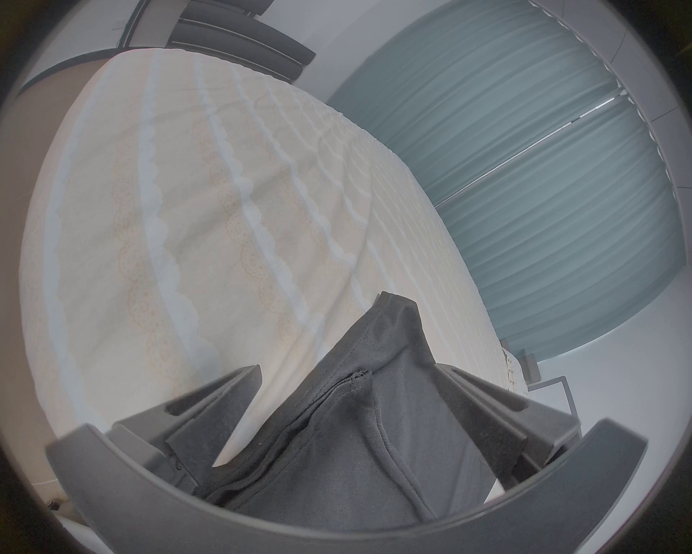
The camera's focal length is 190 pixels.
Compared with the spot at pixel 360,379, is the spot at pixel 267,413 closer to the camera?
A) No B) Yes
B
the depth at the spot at pixel 310,313?
A) 0.29 metres B) 0.14 metres
B
quick check: the spot at pixel 475,187 or the spot at pixel 323,267 closer to cam?
A) the spot at pixel 323,267 B) the spot at pixel 475,187
A
